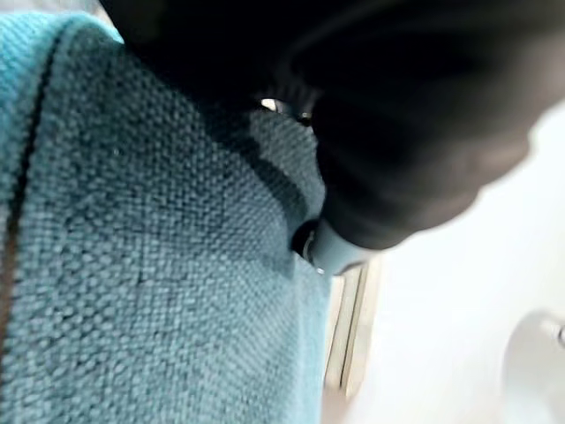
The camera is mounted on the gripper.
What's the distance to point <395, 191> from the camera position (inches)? 2.6
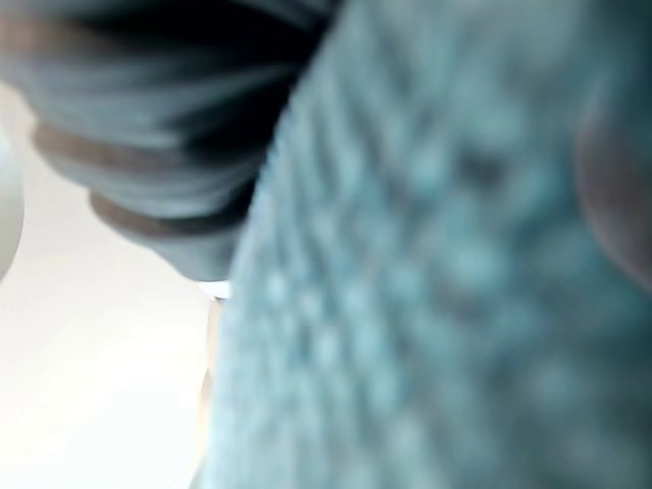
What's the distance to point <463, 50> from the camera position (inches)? 1.3
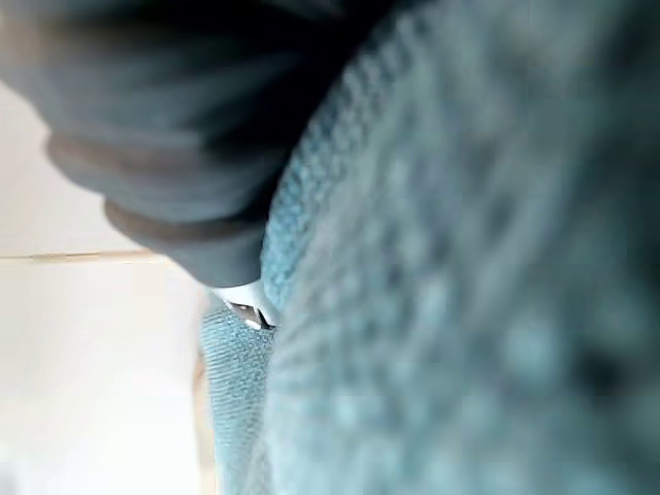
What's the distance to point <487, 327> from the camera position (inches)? 1.3
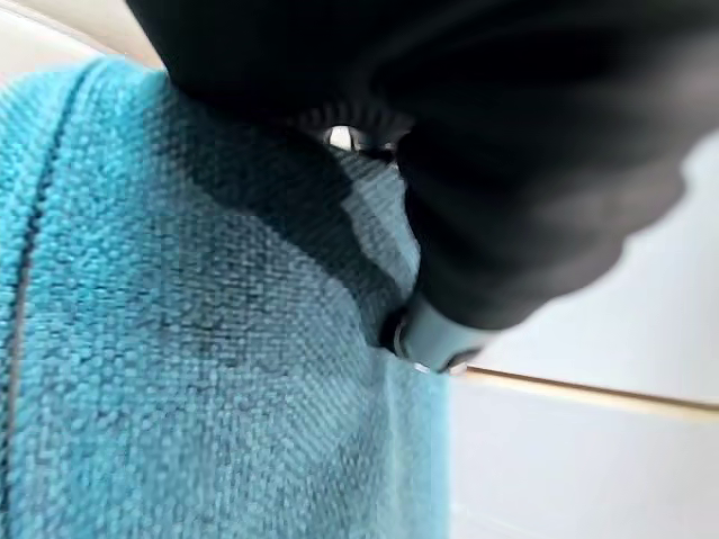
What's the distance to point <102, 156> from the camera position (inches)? 2.6
